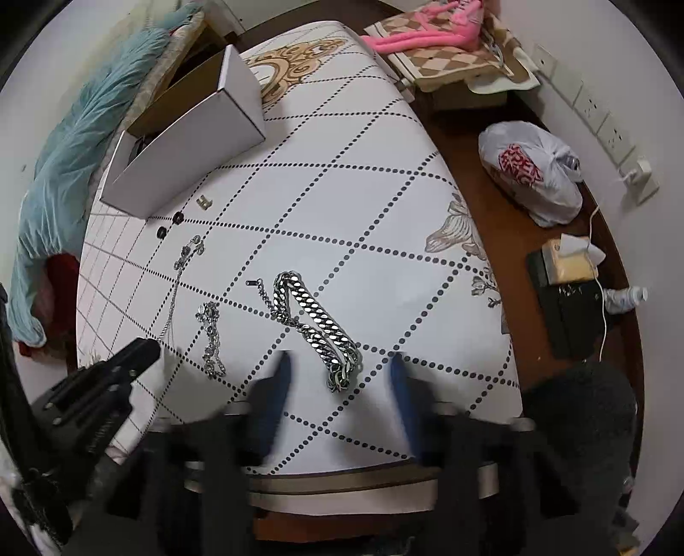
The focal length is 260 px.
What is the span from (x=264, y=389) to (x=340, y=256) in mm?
96

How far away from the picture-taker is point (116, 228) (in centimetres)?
27.1

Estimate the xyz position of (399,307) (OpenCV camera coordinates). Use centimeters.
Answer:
(3.3, 0.9, 14.6)

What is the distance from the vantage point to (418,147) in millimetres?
160

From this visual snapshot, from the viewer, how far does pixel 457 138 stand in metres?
0.61

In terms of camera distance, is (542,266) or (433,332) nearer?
(433,332)

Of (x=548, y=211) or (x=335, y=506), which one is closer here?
(x=335, y=506)

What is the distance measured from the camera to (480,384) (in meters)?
0.12

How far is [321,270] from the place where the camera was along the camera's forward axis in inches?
6.45

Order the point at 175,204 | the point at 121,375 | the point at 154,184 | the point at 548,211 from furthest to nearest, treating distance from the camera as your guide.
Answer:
1. the point at 548,211
2. the point at 175,204
3. the point at 154,184
4. the point at 121,375

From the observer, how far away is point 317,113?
0.635 feet

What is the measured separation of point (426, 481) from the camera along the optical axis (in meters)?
0.12

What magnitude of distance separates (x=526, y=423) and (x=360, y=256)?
0.411 ft

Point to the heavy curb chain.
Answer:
(317,320)

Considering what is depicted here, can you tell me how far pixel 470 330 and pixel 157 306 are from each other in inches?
10.08

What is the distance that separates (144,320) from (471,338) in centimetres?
28.1

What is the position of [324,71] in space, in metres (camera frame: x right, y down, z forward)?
(-0.016, -0.232, 0.207)

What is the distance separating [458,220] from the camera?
0.14 m
